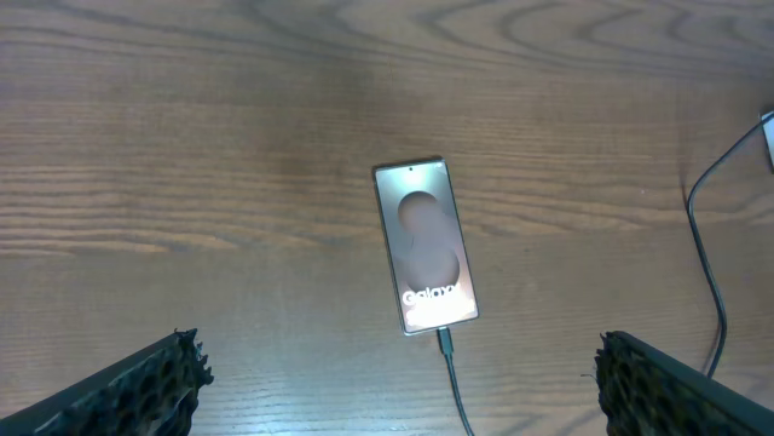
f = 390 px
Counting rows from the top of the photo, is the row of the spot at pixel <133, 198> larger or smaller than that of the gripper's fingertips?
smaller
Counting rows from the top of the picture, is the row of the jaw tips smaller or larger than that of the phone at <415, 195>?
larger
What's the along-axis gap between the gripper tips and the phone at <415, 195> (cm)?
29.0 centimeters
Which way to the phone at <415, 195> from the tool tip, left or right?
right
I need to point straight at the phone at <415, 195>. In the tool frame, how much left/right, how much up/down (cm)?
right by 2.5 centimeters / down by 7.9 centimeters
